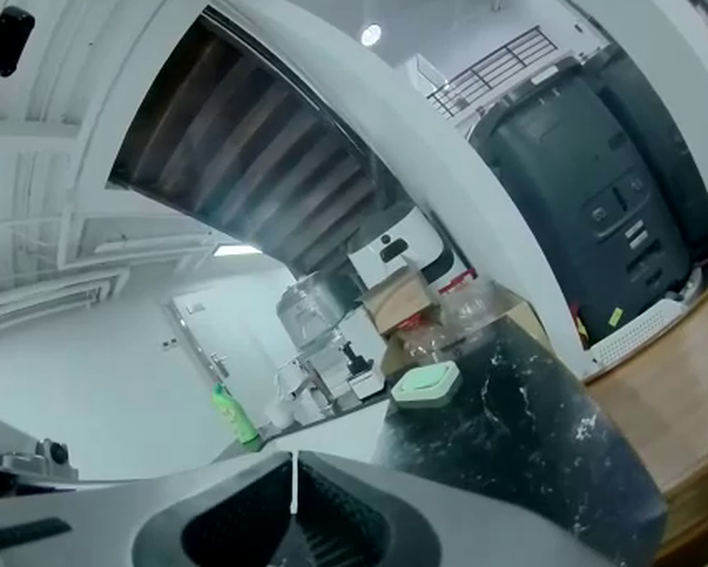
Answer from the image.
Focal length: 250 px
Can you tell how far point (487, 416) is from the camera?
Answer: 0.3 m
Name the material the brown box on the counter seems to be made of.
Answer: Cardboard
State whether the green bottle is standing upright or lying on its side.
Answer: Standing upright
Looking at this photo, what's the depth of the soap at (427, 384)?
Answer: 0.4 m
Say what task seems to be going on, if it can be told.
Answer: Unclear; the gripper is near a kitchen counter
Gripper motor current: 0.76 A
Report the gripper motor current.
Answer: 0.76 A
